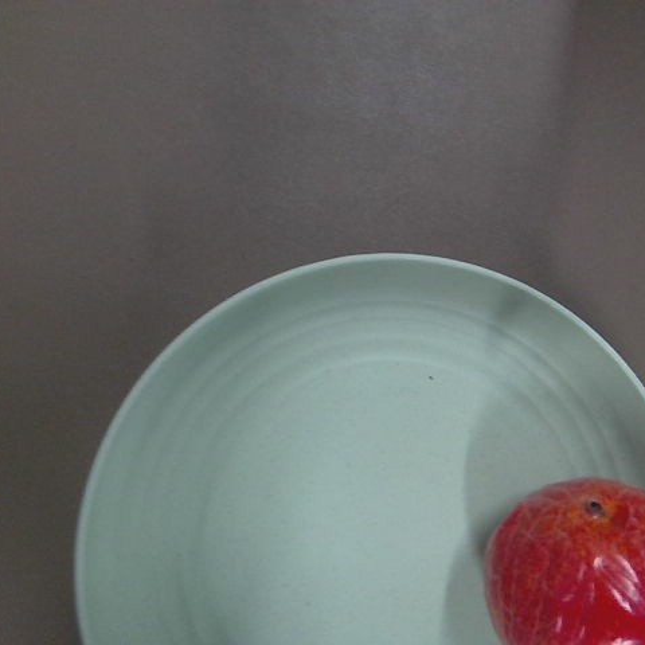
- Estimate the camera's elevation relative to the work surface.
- ~272 mm.
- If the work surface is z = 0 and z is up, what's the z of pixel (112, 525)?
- ~23 mm.
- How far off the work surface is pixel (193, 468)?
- ~18 mm.
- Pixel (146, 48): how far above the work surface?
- ~0 mm.
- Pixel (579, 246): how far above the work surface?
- ~0 mm.
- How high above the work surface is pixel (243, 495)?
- ~16 mm.
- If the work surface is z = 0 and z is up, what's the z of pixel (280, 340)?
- ~17 mm.
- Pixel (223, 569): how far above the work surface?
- ~17 mm.
